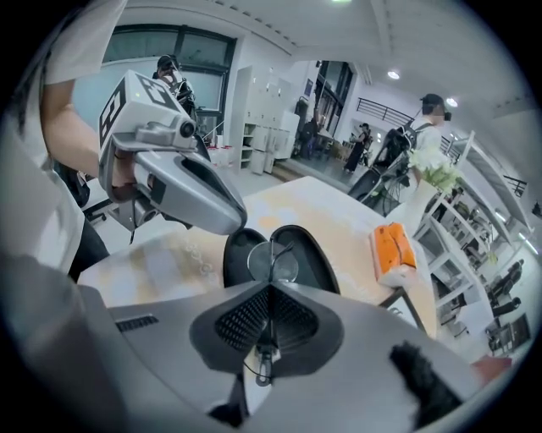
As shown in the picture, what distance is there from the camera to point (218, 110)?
184.6cm

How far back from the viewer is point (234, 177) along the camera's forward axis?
219.4cm

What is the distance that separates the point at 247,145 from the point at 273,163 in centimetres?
61.1

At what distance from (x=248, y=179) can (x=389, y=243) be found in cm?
223.3

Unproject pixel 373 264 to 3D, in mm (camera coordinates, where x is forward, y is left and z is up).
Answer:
(238, -230, -107)

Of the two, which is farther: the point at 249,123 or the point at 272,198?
the point at 249,123

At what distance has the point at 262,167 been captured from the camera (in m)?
2.353

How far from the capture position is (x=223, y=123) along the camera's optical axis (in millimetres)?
1962

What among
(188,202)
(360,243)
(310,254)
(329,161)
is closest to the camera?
(188,202)

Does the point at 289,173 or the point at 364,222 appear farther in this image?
the point at 289,173

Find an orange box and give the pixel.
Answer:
(391, 250)

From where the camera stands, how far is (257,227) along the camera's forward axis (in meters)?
0.267

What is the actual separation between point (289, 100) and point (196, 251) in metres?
3.075

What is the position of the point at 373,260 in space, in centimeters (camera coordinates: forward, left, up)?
(24.8, -23.5, -10.0)

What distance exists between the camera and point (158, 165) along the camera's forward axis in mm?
72

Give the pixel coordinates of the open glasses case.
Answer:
[309,254]

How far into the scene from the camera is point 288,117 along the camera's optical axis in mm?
2175

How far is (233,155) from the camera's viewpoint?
2161 millimetres

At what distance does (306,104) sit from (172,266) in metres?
3.592
